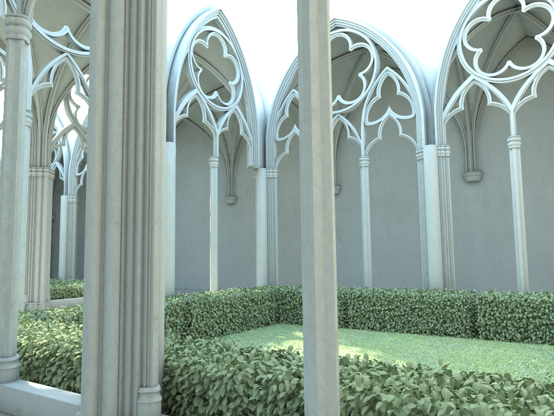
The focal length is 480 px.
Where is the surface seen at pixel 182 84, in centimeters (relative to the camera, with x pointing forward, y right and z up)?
(1534, -302, 394)

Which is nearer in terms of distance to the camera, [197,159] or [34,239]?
[34,239]

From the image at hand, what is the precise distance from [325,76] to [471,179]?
1261 cm

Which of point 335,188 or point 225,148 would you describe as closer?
point 335,188

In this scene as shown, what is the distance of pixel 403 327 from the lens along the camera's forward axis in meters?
9.86

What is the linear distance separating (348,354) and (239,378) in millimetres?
862

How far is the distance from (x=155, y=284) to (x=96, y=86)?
1.48m

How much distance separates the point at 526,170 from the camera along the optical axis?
44.3 ft

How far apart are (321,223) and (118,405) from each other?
1.95 metres

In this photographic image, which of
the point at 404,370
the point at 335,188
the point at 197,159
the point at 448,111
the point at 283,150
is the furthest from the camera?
the point at 197,159

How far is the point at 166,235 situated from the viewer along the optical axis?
32.0 feet

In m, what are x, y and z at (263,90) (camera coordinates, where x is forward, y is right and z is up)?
(14.47, -0.40, 3.53)

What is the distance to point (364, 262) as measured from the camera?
1146 centimetres

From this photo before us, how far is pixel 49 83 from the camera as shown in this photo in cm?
805

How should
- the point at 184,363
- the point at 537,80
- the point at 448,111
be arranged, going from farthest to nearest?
the point at 448,111
the point at 537,80
the point at 184,363

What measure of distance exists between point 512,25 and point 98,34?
41.0ft

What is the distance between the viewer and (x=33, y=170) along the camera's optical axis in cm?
1247

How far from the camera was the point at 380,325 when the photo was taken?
10.2 meters

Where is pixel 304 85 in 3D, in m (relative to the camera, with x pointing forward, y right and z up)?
(2.72, 0.16, 0.69)

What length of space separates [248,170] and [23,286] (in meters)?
12.1

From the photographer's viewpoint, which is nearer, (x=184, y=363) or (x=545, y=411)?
(x=545, y=411)

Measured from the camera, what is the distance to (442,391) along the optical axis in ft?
8.53

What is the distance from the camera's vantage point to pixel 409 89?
11.2 m
